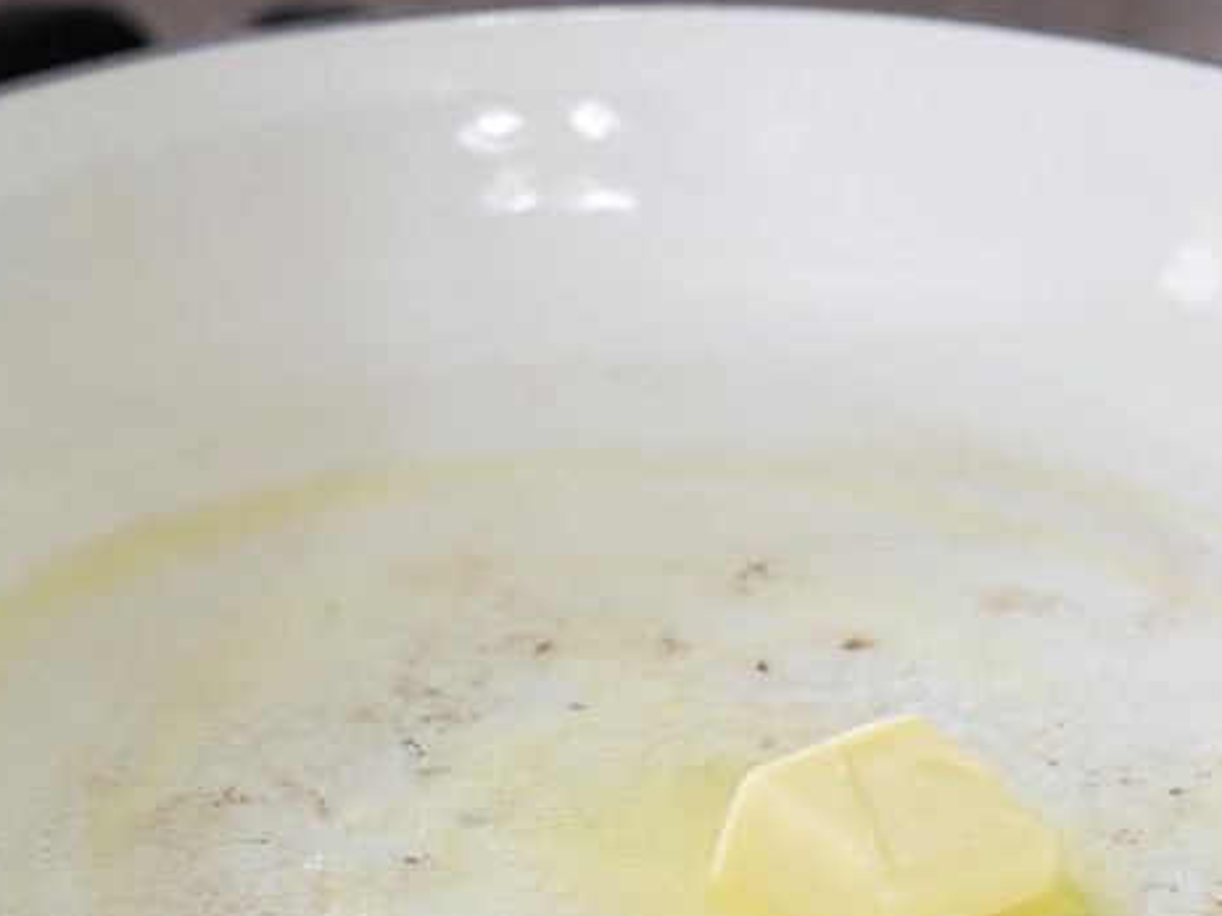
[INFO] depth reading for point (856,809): 420 millimeters.
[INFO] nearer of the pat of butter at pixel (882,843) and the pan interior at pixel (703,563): The pat of butter.
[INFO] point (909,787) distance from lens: 425 millimeters.
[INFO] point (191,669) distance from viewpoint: 483 millimeters.
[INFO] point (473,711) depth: 473 millimeters.
